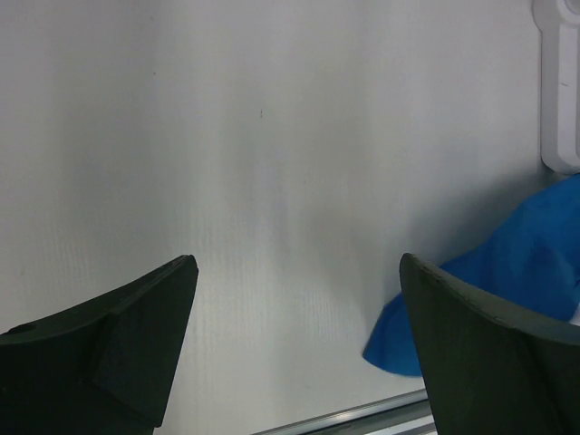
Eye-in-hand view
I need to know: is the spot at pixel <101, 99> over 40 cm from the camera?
no
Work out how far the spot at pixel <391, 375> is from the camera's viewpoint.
about 34.8 cm
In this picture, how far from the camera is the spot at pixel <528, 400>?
about 6.6 cm
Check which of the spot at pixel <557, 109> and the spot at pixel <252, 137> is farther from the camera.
the spot at pixel <557, 109>
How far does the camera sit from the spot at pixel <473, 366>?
about 8.7 cm
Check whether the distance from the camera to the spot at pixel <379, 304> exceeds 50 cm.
no
